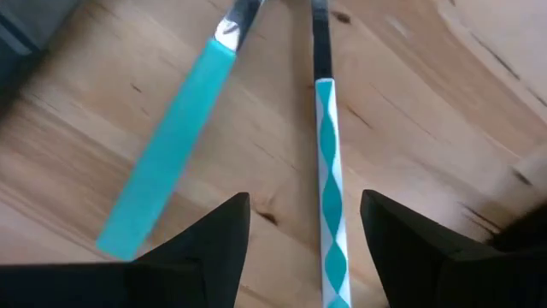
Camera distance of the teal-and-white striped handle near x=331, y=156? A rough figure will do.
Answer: Around 11 cm.
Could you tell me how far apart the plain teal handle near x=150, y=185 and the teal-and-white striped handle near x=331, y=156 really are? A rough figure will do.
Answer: Around 8 cm.
